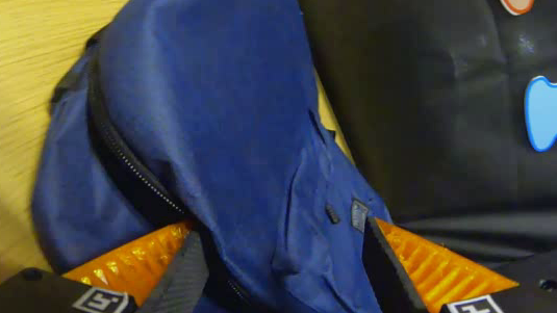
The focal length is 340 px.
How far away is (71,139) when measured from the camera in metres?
0.117

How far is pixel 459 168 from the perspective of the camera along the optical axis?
1.705 ft

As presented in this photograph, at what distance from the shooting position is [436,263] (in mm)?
105

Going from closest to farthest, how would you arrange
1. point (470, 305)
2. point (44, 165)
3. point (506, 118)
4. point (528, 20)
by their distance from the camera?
1. point (470, 305)
2. point (44, 165)
3. point (528, 20)
4. point (506, 118)

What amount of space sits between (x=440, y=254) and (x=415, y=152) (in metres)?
0.456

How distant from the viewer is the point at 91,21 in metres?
0.149

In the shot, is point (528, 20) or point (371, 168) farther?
point (371, 168)

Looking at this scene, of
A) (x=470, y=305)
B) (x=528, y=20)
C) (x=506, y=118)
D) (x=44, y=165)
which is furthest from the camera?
(x=506, y=118)

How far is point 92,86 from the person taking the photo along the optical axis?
0.404 feet

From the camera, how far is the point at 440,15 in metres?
0.388

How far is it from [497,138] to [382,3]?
31.4cm

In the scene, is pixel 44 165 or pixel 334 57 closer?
pixel 44 165

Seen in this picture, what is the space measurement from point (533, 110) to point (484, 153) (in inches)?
4.62

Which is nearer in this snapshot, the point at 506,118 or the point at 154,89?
the point at 154,89

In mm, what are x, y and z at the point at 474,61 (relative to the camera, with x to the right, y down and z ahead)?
(289, -144, 409)

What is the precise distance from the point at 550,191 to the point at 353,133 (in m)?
0.424

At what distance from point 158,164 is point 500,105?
0.504 meters

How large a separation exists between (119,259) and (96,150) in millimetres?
53

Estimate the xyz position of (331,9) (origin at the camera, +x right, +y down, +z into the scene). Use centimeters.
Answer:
(7.7, -24.2, 43.8)

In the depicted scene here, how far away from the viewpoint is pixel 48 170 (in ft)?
0.353

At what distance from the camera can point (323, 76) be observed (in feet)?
1.686

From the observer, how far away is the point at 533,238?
1.853 ft

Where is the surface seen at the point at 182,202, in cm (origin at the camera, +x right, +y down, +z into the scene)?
(-3.8, 2.2, 12.9)
